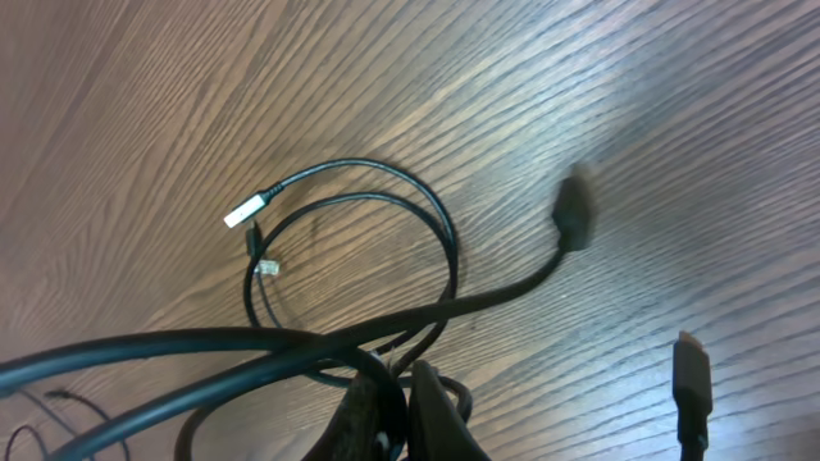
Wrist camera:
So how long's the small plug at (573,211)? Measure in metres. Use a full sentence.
The longest visible dimension of the small plug at (573,211) is 0.041 m.

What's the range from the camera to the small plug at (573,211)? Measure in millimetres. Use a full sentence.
From the viewpoint of this photo, the small plug at (573,211) is 231 mm away.

